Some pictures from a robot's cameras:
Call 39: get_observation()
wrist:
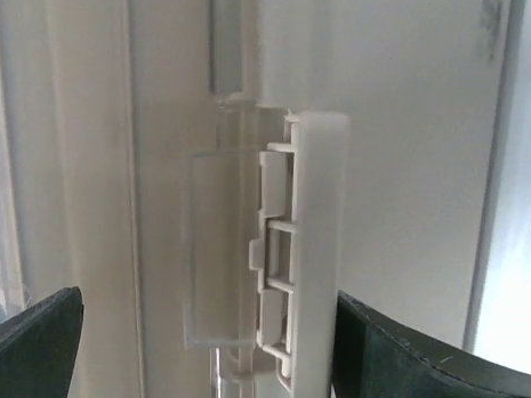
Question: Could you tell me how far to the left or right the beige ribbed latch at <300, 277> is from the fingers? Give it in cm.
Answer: It comes to 2.5 cm to the right.

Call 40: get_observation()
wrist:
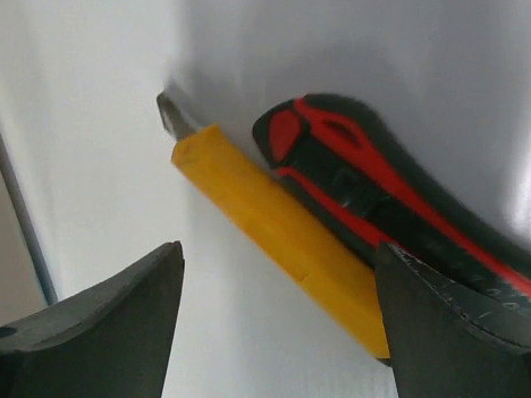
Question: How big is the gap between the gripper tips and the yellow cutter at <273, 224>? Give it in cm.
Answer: My estimate: 1.6 cm.

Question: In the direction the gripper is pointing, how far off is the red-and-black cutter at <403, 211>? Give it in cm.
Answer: Approximately 0.8 cm.

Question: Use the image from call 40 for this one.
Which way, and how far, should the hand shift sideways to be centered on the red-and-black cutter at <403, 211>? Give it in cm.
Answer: About 4.1 cm to the right, I think.

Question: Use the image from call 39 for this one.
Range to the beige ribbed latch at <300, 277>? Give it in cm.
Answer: The depth is 11.0 cm.

